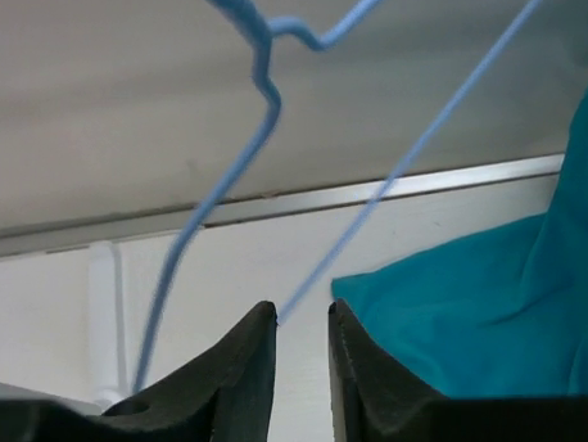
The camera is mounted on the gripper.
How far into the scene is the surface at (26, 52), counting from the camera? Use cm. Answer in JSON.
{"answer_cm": 39.6}
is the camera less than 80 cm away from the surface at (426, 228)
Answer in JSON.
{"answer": true}
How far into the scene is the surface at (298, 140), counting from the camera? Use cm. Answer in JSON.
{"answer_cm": 52.7}
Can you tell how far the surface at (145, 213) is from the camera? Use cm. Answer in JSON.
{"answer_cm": 60.2}
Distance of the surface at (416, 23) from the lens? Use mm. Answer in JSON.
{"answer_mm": 406}
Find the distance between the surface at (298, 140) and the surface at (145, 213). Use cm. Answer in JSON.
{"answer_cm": 20.7}
